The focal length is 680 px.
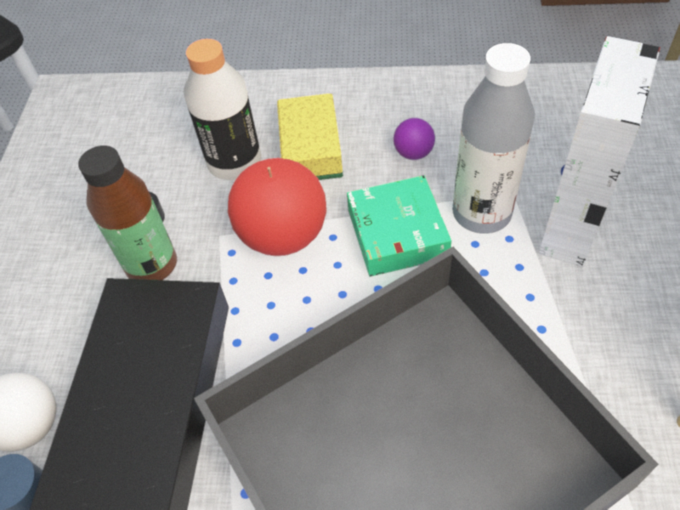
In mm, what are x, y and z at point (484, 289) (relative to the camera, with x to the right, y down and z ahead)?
(108, 26, 514)

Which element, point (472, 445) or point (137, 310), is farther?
point (137, 310)

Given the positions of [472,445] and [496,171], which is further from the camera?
[496,171]

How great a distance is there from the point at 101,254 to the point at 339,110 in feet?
0.906

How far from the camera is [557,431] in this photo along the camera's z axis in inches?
19.41

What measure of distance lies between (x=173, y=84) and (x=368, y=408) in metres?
0.433

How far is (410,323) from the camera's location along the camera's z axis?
0.552 metres

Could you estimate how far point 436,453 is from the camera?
0.489 meters

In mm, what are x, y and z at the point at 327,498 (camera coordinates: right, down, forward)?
(-9, 170, 476)

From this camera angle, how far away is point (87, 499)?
1.473 feet

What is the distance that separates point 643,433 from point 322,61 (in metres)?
1.554

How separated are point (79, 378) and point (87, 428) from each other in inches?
1.62

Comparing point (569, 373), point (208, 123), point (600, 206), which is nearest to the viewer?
point (569, 373)

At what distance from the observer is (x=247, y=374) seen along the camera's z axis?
0.485 m

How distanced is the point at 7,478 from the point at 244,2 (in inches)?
71.92

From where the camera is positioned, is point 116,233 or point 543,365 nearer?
point 543,365

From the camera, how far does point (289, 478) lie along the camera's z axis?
1.594 feet

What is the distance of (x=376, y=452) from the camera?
0.492 m

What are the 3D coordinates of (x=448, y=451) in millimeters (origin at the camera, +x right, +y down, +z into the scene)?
(78, 141, 489)

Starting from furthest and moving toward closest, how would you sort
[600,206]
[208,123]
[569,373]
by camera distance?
[208,123]
[600,206]
[569,373]

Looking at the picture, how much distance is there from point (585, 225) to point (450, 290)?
117 millimetres

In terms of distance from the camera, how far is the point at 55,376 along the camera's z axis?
1.804ft

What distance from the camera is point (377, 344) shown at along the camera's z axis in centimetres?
54.2
